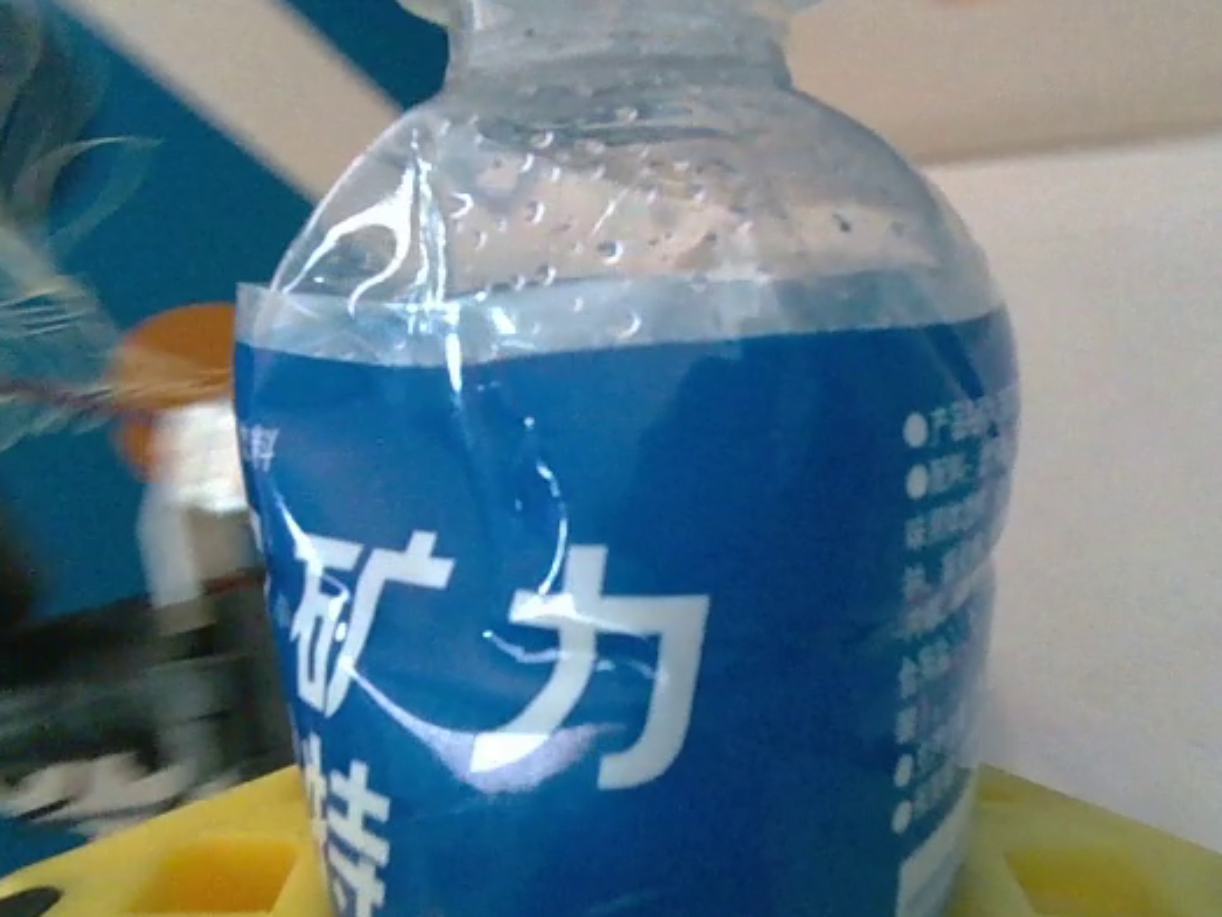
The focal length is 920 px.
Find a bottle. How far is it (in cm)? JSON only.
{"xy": [628, 400], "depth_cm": 5.1}
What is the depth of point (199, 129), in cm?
70.8
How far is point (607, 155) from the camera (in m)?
0.062
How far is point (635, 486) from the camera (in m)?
0.050
